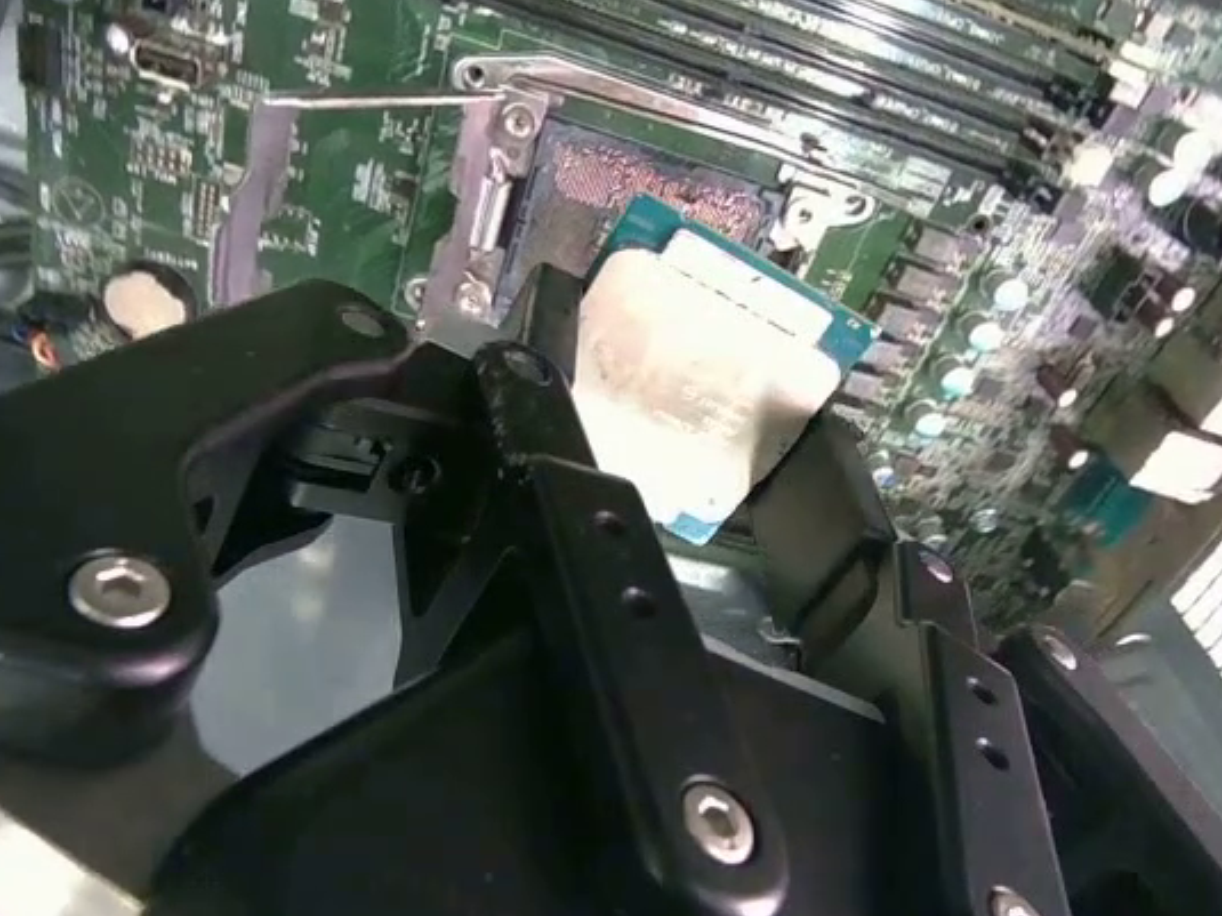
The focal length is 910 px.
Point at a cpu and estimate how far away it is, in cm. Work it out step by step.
Pixel: (695, 375)
Edges: (579, 309), (793, 441)
Apparent size = √((793 - 579)² + (441 - 309)²) = 251 px
Actual size ≈ 4.2 cm
Depth = focal length × actual size / apparent size = 910 × 4.2 / 251 = 15.2 cm
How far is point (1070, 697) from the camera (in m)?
0.11
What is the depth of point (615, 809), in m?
0.06
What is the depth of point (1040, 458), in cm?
26.2
